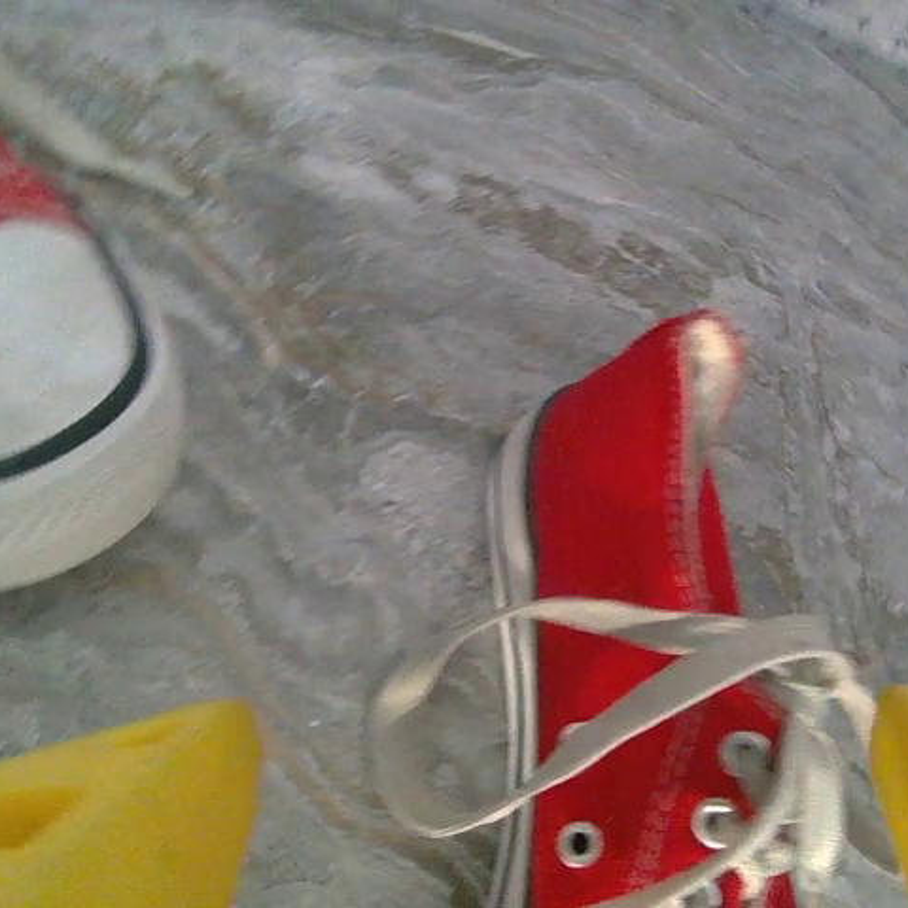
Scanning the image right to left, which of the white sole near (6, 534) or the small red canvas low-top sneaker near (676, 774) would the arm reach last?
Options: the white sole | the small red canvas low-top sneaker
the white sole
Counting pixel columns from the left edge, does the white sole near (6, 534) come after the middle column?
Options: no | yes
no
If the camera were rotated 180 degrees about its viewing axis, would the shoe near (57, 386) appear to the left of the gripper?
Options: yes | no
no
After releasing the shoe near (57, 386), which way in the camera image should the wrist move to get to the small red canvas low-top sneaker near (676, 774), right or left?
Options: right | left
right
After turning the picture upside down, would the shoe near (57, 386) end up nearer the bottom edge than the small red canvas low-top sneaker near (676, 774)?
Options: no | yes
yes
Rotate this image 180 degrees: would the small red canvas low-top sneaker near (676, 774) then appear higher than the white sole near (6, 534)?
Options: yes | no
yes
